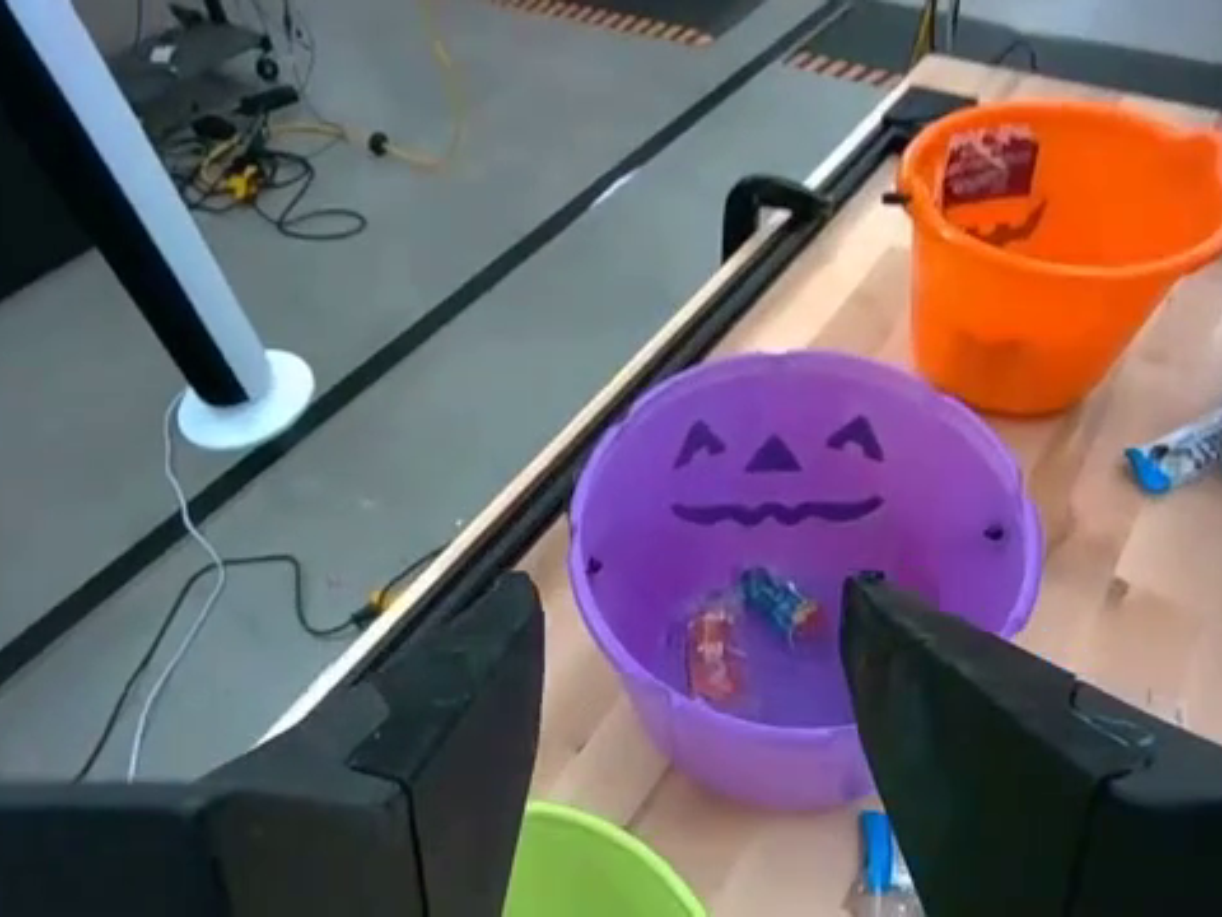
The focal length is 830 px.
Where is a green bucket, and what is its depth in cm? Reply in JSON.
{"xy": [602, 874], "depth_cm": 27.7}
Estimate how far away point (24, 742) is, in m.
1.35
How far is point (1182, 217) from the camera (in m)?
0.44
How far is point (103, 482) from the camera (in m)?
1.72
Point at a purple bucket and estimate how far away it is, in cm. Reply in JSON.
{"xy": [805, 574], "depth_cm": 43.3}
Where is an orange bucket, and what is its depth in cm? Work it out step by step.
Pixel: (1060, 215)
Endpoints: (1047, 98), (1096, 382)
Size in the image = √((1096 - 1047)² + (382 - 98)²) = 288 px
True size ≈ 17.1 cm
Depth = focal length · true size / size in the image = 830 · 17.1 / 288 = 49.3 cm
